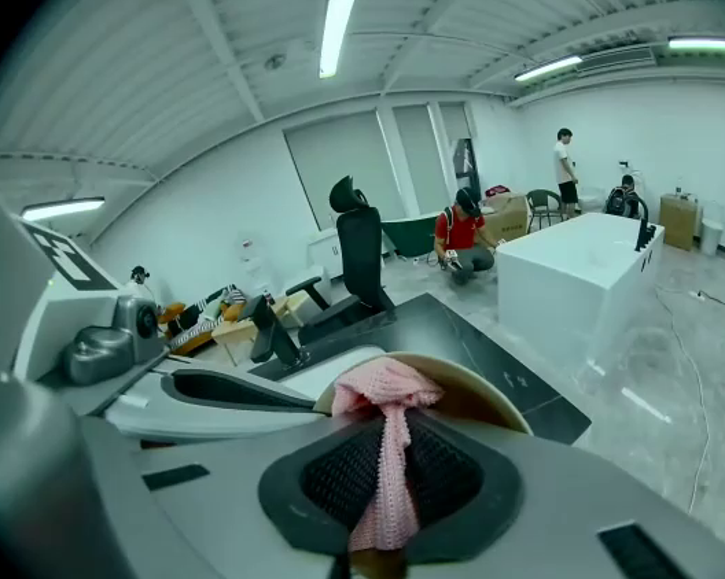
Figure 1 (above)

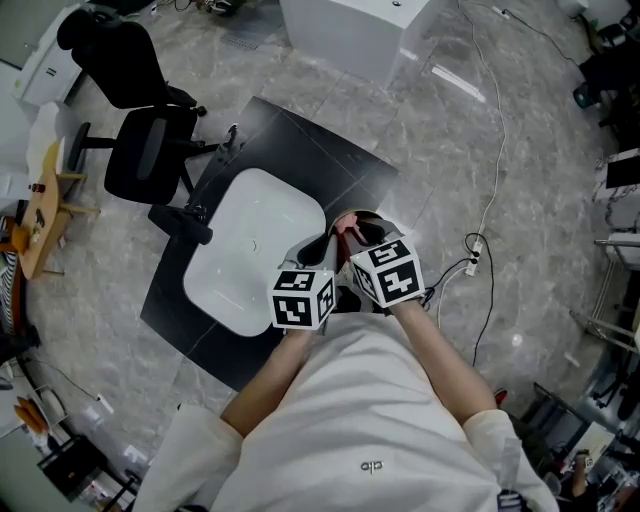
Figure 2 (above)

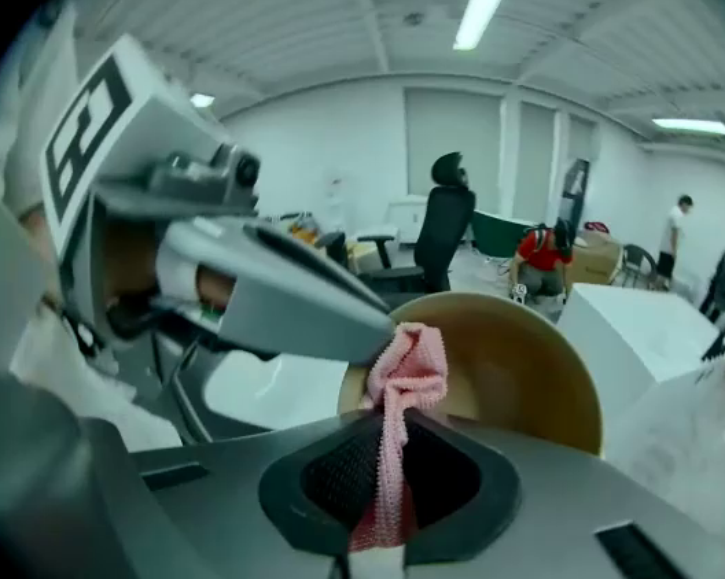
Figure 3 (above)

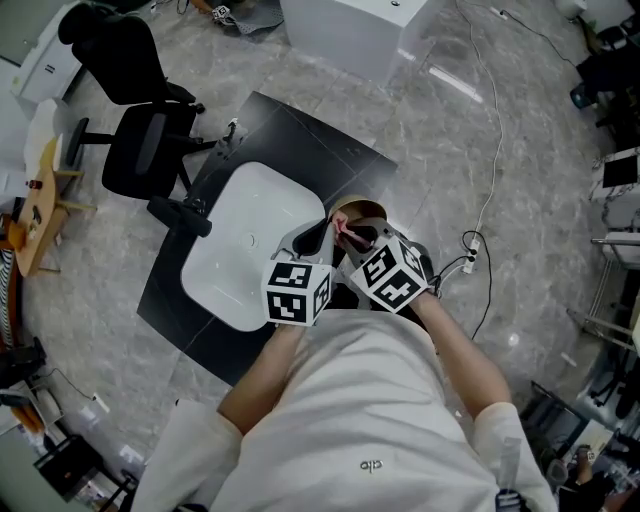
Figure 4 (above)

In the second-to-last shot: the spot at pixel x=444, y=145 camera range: 269 centimeters
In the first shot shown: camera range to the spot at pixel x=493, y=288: 174 centimeters
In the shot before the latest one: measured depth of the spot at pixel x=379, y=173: 300 centimeters
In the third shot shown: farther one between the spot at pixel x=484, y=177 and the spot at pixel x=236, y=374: the spot at pixel x=484, y=177
